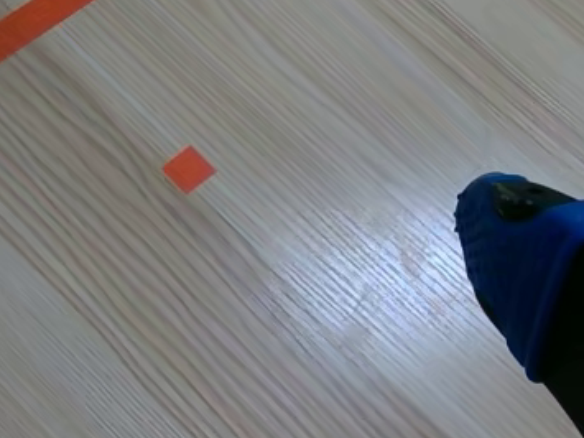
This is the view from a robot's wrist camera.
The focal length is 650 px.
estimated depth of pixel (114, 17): 31.9 centimetres
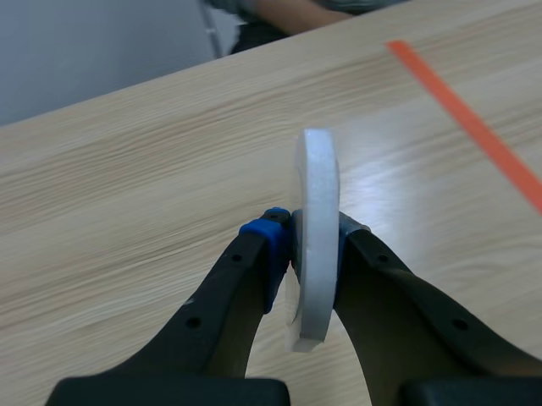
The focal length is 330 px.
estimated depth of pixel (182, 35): 87.1 centimetres
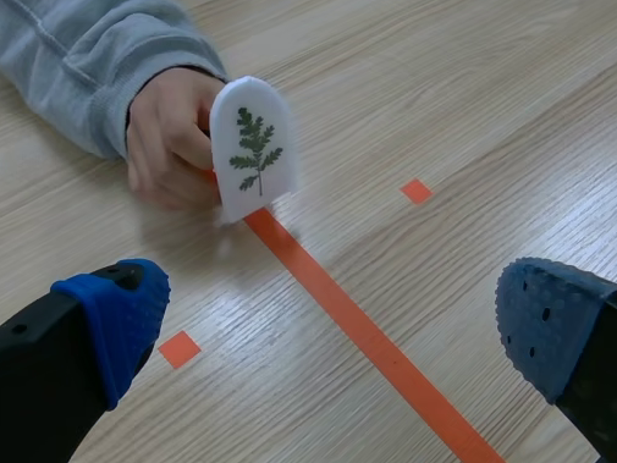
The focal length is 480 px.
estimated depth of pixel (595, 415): 9.1 centimetres
